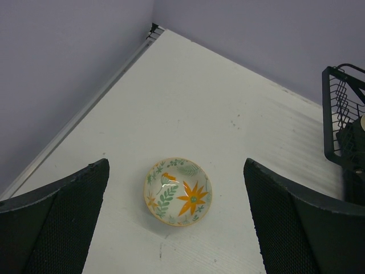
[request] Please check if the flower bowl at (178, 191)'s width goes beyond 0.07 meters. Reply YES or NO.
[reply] YES
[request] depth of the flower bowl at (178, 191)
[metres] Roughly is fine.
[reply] 0.43
